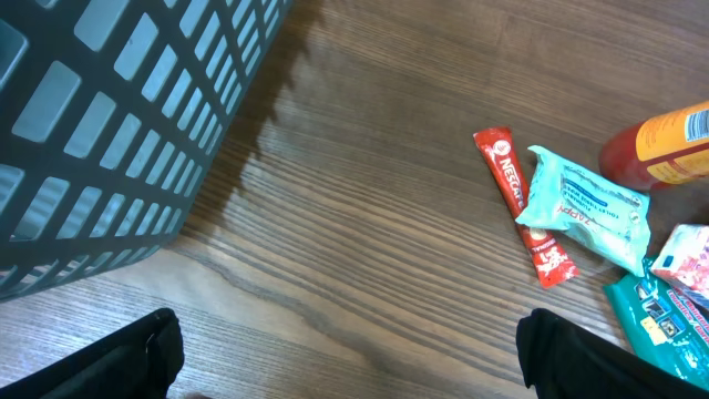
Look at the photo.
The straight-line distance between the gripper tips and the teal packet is 289 millimeters.
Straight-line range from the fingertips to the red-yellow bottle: 310 millimeters.
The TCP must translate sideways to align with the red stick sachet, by 147 millimeters to the right.
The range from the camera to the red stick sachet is 320 millimeters.
